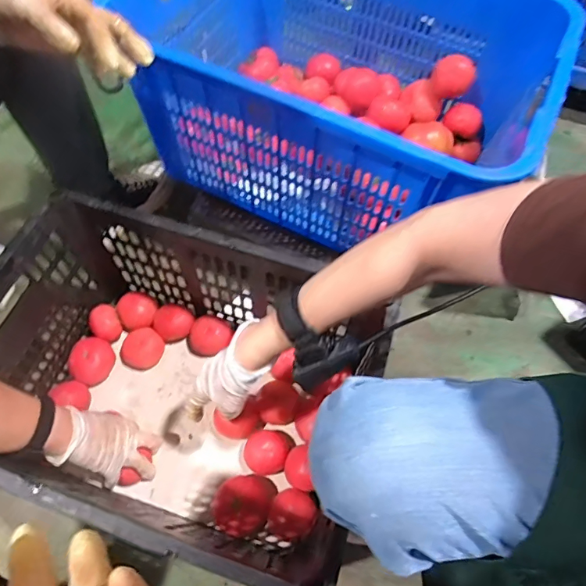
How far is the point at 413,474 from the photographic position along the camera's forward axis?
277 mm

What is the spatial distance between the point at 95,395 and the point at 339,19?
84.4cm

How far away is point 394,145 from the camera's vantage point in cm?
50.9

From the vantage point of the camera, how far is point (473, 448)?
0.29 metres

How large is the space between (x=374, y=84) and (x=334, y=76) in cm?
8.5

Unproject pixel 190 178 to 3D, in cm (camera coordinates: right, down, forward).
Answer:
(-19.3, -21.5, 82.3)

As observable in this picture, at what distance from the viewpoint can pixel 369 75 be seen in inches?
32.37

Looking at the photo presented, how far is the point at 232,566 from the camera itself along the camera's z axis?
406 millimetres

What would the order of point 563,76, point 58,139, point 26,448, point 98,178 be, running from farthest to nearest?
point 98,178
point 58,139
point 563,76
point 26,448

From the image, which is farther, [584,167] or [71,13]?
[584,167]

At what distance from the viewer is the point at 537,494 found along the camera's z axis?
307 millimetres

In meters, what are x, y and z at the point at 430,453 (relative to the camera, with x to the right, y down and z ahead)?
(0.088, 0.102, 0.279)

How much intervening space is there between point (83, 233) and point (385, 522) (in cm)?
60.2

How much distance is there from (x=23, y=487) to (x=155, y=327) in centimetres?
38.4

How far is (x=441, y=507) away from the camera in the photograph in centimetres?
28.1

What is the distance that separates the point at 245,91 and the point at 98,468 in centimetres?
55.2

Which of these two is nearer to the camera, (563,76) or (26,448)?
(26,448)

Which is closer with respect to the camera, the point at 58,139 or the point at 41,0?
the point at 41,0

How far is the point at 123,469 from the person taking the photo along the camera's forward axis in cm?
65.4

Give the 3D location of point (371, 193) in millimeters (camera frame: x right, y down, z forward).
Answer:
(111, -141, 618)

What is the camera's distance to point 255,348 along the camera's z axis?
17.81 inches

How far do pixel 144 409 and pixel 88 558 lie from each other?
0.59 metres

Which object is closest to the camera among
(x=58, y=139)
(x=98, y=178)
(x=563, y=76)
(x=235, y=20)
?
(x=563, y=76)
